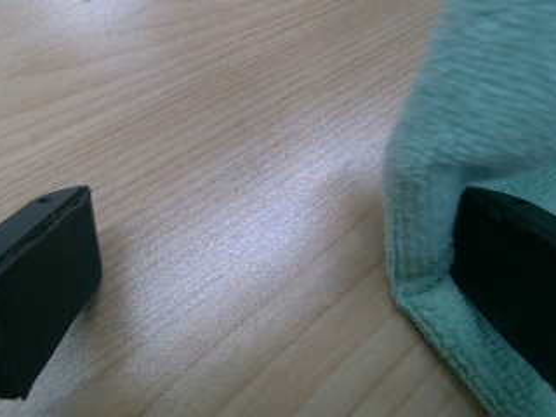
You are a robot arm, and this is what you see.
Along the viewing direction, how far away is pixel (26, 233)? [cm] Leave out the unit.
=> 6.2
Which one is closer to the lens, pixel (211, 254) or the cloth located at (508, 105), in this image?
=> cloth located at (508, 105)
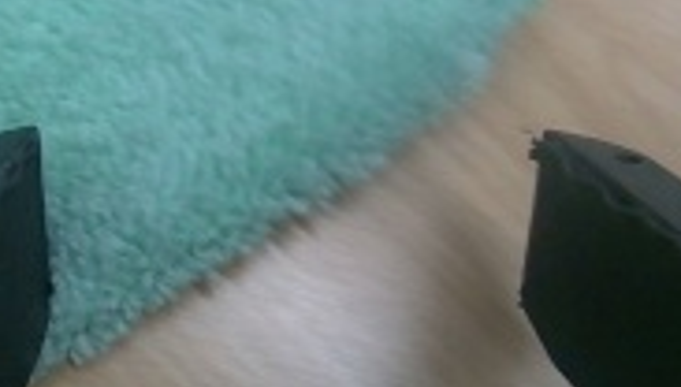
Along the viewing direction, how far away is pixel (560, 217)? [cm] Leave out the unit.
=> 9.2
Which one is closer to the lens, pixel (653, 150) or pixel (16, 370), in this image?
=> pixel (16, 370)
